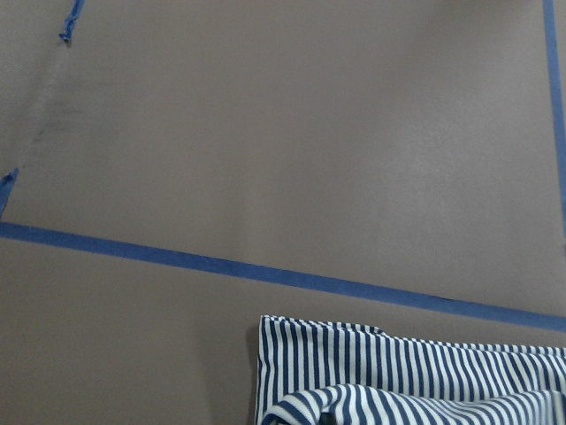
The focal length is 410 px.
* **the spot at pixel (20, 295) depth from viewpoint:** 25.7 cm
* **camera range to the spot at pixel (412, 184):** 30.3 cm
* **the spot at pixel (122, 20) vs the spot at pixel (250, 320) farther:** the spot at pixel (122, 20)
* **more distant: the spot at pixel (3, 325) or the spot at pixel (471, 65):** the spot at pixel (471, 65)
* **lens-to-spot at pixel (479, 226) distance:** 29.7 cm
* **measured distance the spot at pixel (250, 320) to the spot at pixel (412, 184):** 15.2 cm
